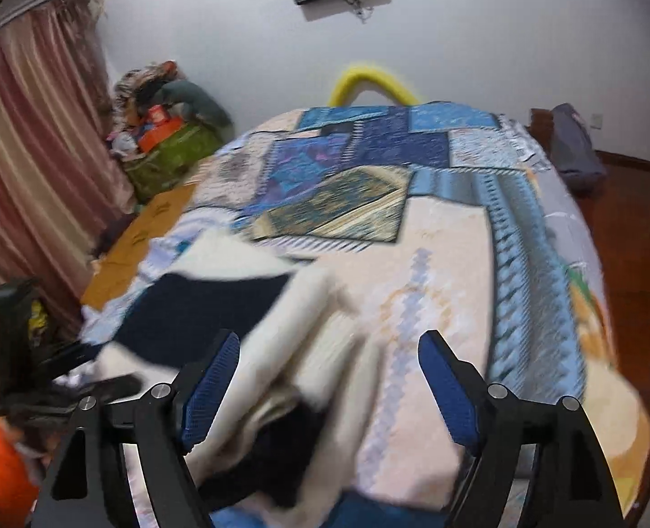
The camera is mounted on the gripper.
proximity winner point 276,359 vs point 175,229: Point 276,359.
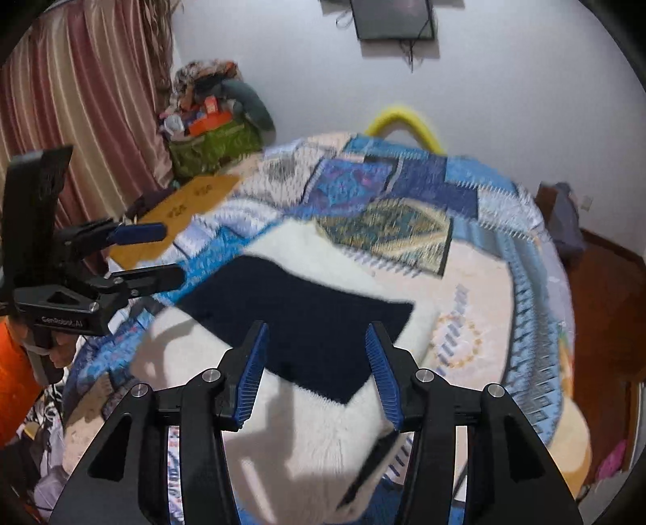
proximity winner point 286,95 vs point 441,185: Point 441,185.
